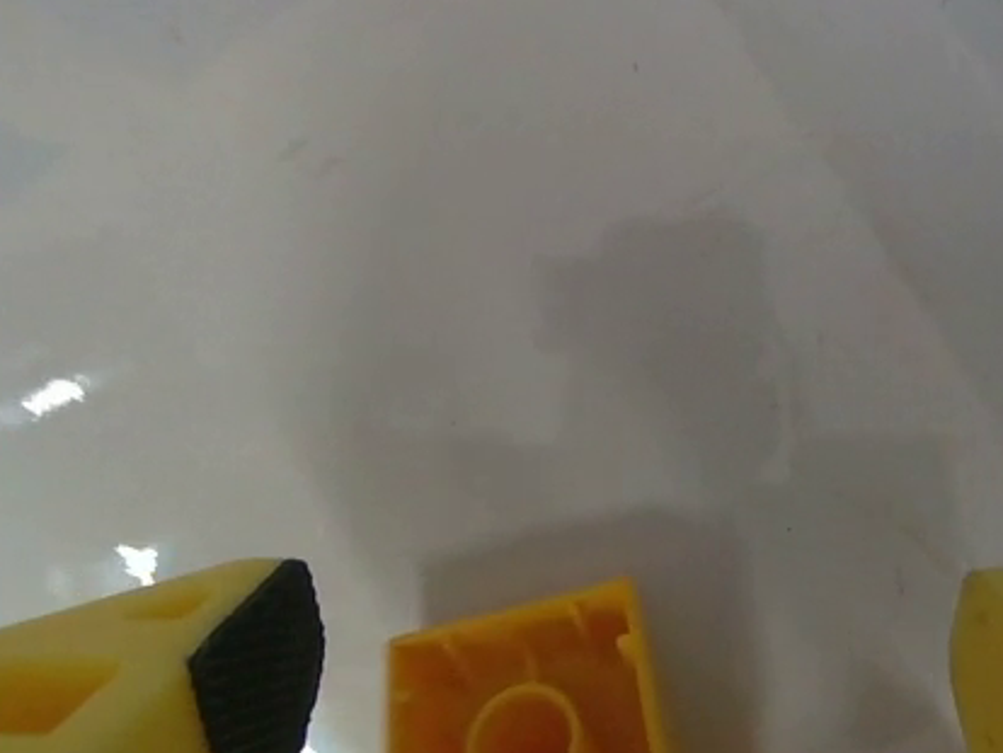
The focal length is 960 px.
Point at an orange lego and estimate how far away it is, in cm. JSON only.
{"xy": [529, 725], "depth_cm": 11.1}
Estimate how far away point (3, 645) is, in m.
0.072
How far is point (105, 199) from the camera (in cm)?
13.0
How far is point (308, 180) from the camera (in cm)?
12.9
